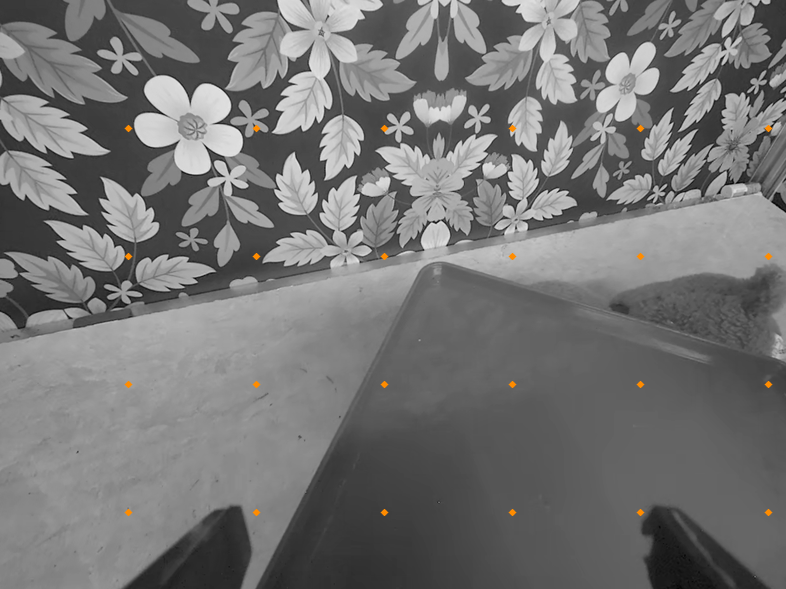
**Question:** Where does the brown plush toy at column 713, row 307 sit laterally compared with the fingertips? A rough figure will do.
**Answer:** To line the gripper up with the brown plush toy at column 713, row 307, it needs to move 22 centimetres to the right.

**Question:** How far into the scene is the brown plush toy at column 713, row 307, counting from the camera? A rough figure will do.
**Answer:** Measured from the camera, the brown plush toy at column 713, row 307 is 35 centimetres away.

